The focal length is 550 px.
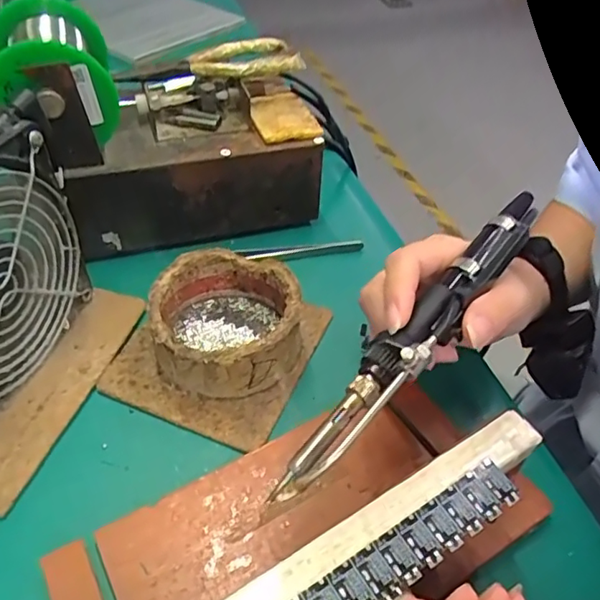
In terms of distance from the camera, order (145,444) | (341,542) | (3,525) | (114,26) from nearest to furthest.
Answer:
(341,542), (3,525), (145,444), (114,26)

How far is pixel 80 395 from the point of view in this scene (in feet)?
0.98

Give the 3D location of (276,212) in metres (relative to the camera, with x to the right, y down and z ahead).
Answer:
(-0.017, -0.063, 0.397)

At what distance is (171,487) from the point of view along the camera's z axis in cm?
26.8

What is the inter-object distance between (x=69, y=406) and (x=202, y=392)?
0.230ft

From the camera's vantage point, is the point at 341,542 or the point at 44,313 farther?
the point at 44,313

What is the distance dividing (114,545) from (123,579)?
1.6 cm

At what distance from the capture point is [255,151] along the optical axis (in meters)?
0.36

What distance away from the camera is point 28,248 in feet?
0.91

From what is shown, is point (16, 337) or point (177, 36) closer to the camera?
point (16, 337)

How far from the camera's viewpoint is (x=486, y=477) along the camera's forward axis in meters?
0.23

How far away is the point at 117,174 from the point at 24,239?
8.4cm

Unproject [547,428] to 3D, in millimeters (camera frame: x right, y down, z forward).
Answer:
(186, 96, 416)

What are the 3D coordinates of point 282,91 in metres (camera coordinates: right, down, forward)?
(-0.013, -0.149, 0.395)

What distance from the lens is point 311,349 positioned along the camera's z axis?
0.33m

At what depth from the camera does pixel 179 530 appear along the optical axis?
0.25 m

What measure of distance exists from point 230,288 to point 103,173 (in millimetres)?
103

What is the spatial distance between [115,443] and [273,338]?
0.320ft

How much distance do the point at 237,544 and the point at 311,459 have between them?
0.194 feet

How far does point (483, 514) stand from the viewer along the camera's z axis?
0.735 ft

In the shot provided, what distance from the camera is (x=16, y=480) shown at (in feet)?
0.87

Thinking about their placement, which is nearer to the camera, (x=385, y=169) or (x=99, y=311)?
(x=99, y=311)

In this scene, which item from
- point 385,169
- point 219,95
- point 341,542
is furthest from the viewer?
point 385,169
